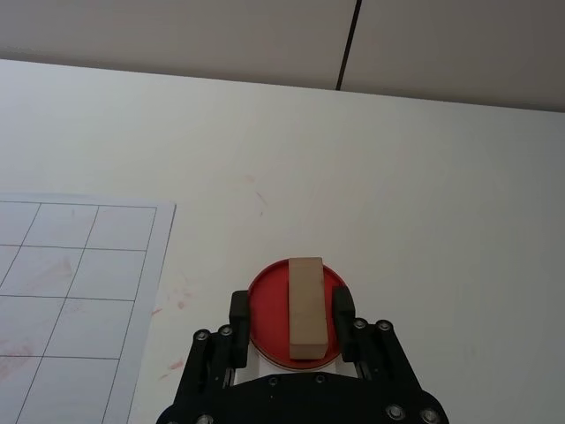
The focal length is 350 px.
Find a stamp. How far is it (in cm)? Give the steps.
Position in the image: (306, 309)
Edges: (305, 257), (309, 358)
Apparent span = √((309 − 305)² + (358 − 257)²) = 101 px
Actual span ≈ 5.3 cm
Distance from the camera = focal length × actual span ÷ apparent span = 350 × 5.3 ÷ 101 = 18.4 cm
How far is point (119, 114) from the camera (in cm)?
31.2
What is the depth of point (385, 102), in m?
0.354
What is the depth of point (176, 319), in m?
0.206
